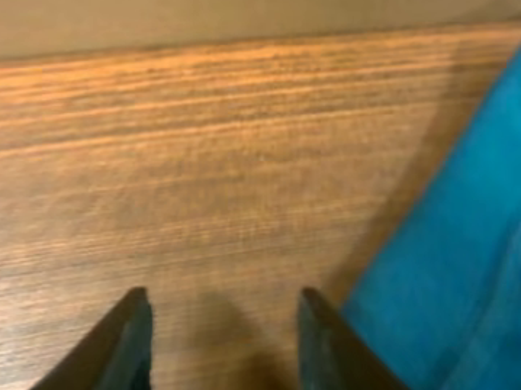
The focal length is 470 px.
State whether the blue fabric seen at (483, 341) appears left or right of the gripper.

Right.

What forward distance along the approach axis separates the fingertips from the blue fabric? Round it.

About 1 centimeter.

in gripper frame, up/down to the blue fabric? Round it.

2 centimeters down.

